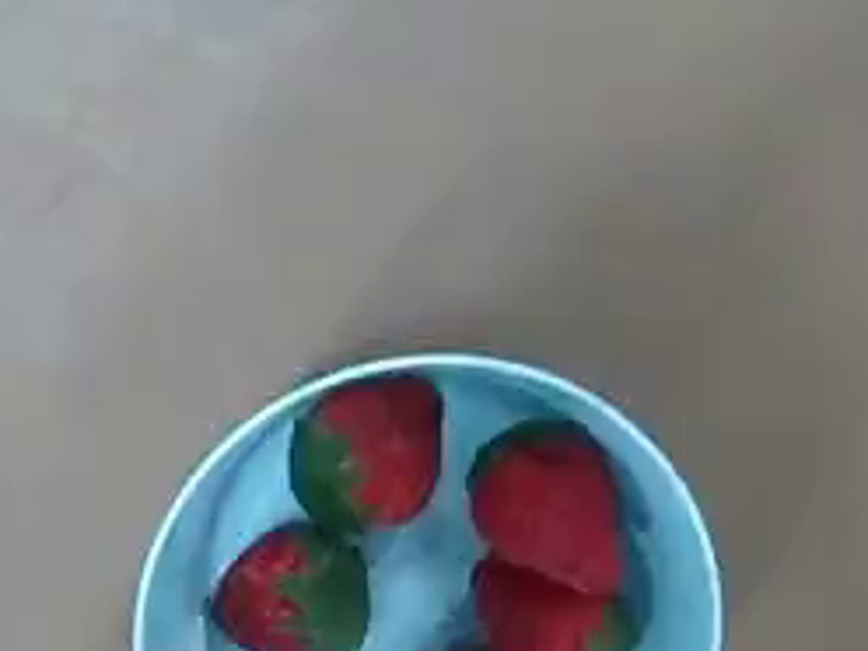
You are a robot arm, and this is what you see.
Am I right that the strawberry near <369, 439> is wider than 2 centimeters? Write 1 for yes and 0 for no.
1
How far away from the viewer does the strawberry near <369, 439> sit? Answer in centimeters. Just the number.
28.0
